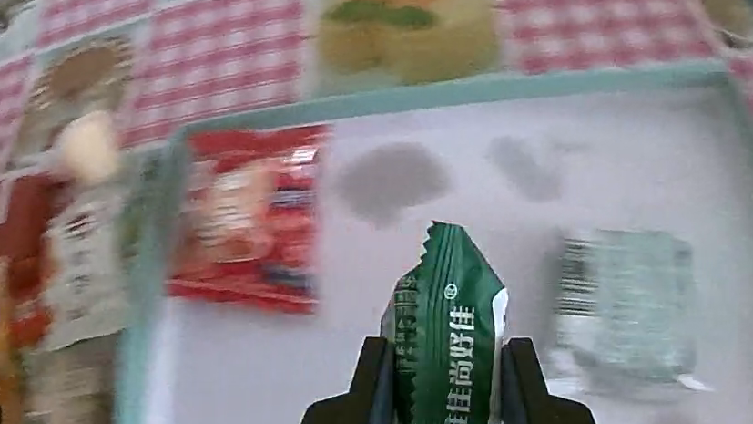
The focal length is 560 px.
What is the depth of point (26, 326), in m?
0.242
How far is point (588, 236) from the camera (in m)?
0.221
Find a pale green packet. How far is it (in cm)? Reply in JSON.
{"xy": [627, 311], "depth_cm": 20.2}
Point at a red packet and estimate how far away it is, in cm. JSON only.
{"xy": [249, 228], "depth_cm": 23.4}
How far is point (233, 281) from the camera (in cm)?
23.8
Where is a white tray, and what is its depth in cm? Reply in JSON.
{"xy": [458, 103], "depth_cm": 27.2}
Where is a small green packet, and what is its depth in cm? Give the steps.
Location: (442, 348)
Edges: (390, 341), (495, 353)
Apparent size = √((495 - 390)² + (353 - 341)²) = 106 px
Physical size ≈ 2.1 cm
Depth = focal length · physical size / apparent size = 560 · 2.1 / 106 = 11.1 cm
